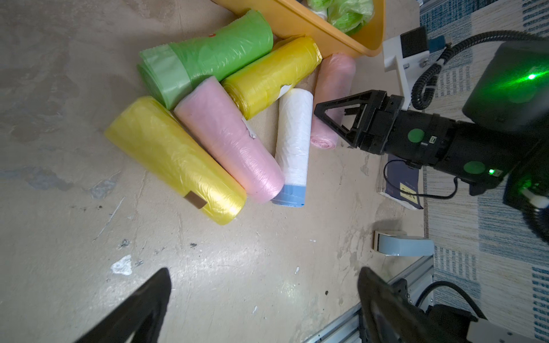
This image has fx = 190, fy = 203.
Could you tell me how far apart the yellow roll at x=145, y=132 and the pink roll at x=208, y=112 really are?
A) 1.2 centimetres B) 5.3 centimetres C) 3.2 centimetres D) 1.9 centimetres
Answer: B)
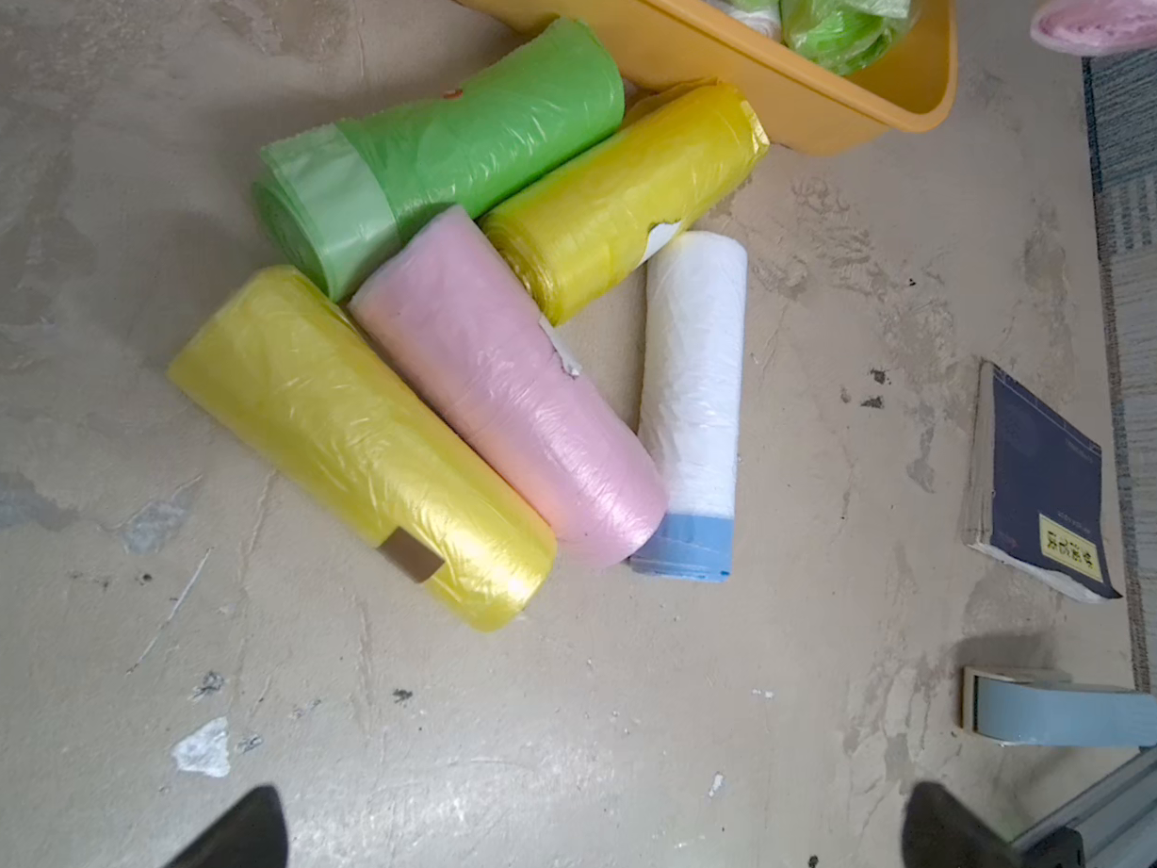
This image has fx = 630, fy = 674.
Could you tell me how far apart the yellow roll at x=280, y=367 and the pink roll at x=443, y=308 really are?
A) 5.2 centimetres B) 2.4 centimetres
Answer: A)
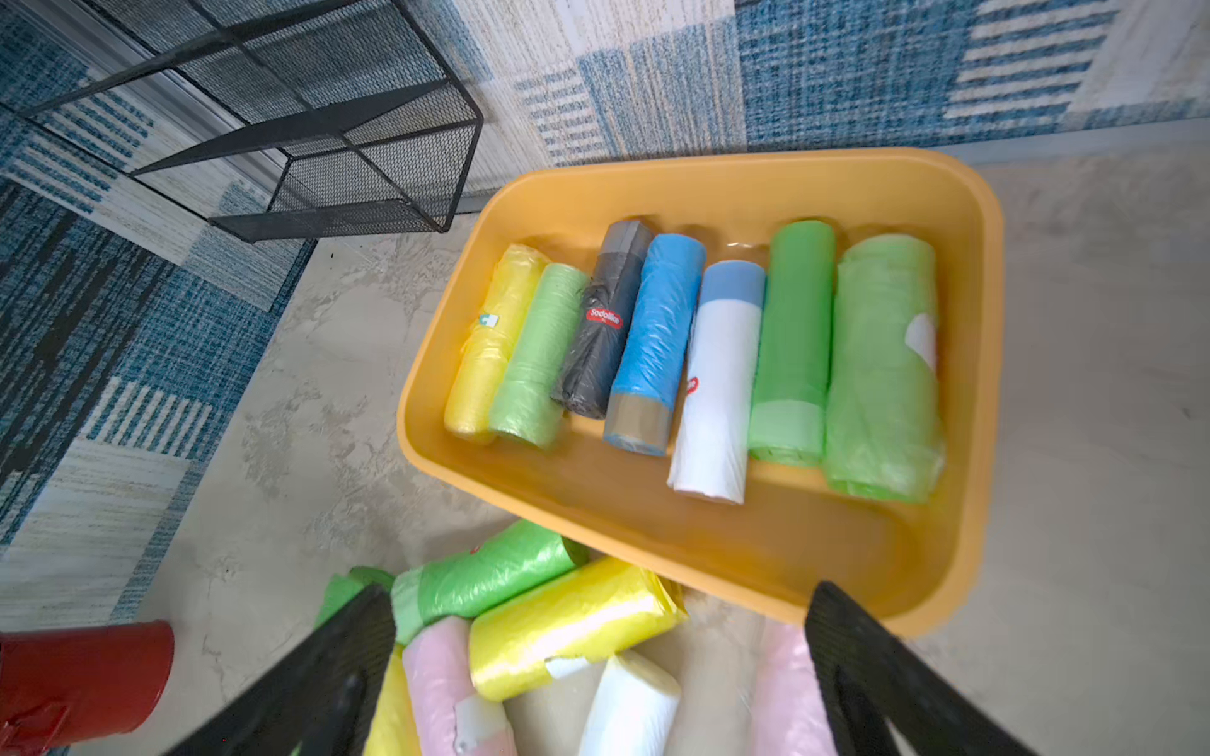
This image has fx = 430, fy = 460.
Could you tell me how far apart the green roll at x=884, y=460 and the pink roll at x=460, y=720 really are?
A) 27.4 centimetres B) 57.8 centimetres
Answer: A)
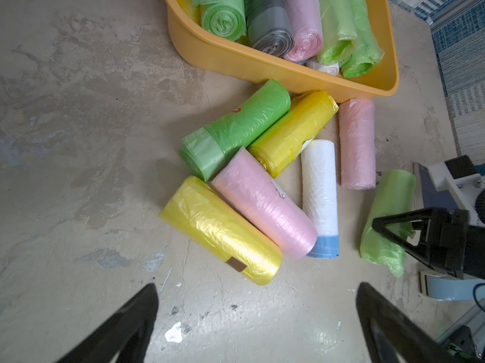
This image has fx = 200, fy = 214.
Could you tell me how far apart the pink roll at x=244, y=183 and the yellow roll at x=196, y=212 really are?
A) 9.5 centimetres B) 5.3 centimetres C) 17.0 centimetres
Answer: B)
